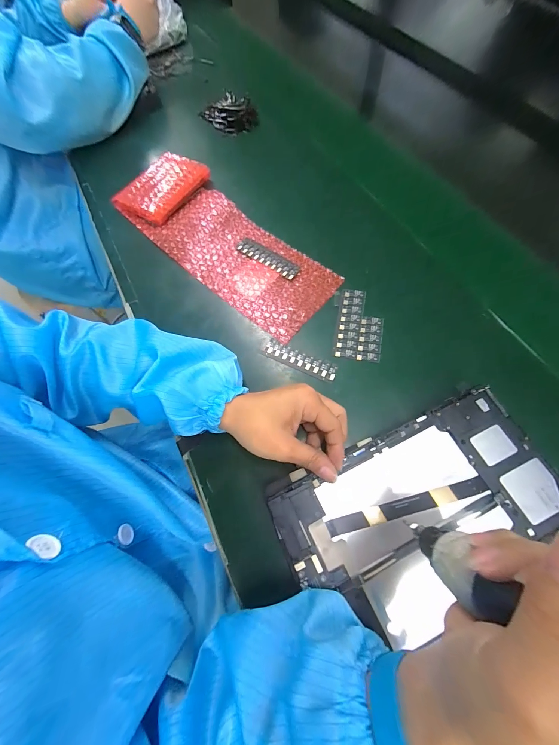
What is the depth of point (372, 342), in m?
0.322
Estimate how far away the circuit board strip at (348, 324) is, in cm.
33.4
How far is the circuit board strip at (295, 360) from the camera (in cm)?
32.4
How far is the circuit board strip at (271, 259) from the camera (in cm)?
37.7
